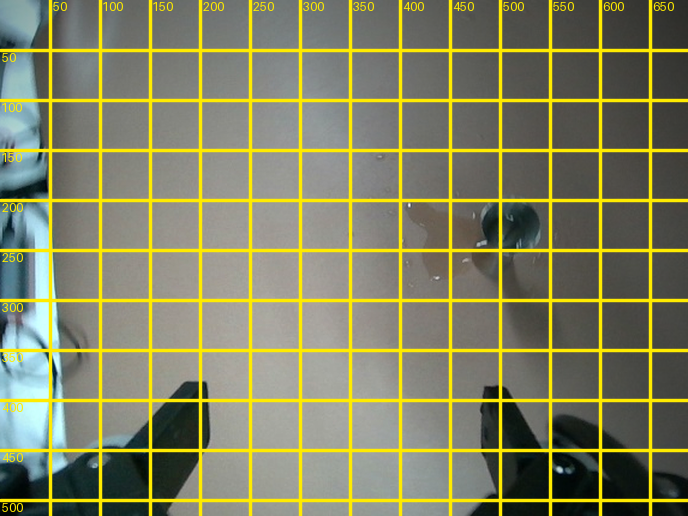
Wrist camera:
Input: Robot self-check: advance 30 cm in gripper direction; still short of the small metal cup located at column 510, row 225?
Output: no
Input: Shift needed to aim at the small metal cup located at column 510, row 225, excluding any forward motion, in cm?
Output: 12.5 cm to the right, then 4.9 cm up
